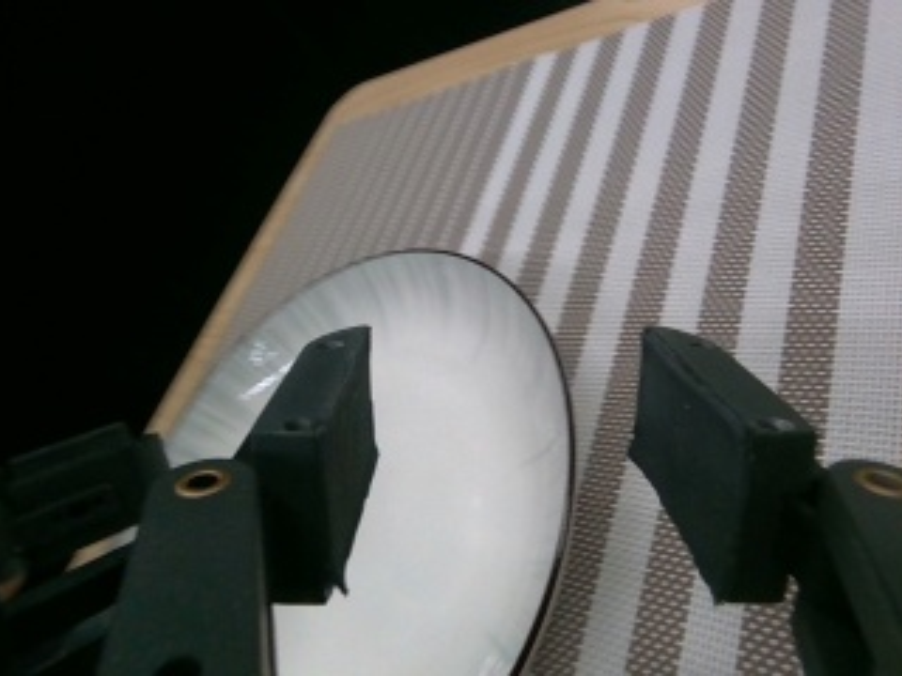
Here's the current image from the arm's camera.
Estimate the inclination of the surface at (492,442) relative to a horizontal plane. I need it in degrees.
2
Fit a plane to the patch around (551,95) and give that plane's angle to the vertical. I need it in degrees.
89
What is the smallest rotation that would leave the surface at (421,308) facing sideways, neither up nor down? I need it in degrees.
41
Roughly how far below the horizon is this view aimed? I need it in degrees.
41
